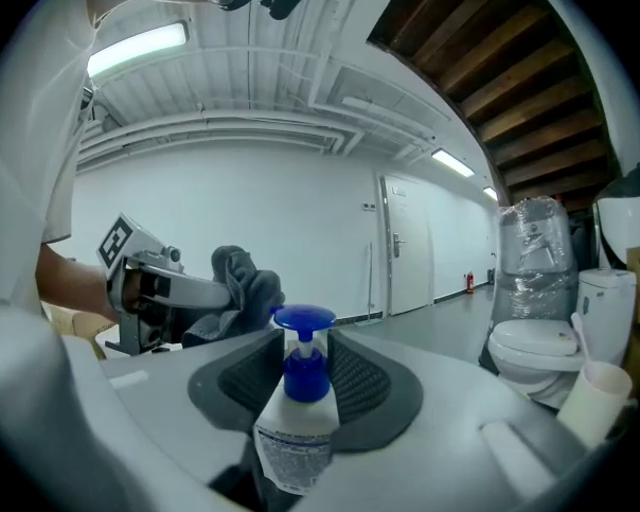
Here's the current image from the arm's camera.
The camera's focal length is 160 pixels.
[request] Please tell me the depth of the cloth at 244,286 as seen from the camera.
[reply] Approx. 14.3 centimetres.
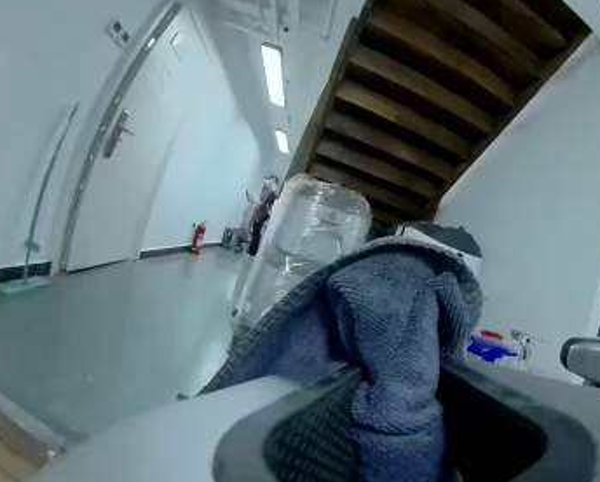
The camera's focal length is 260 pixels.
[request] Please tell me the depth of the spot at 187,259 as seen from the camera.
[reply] Approx. 343.0 centimetres.
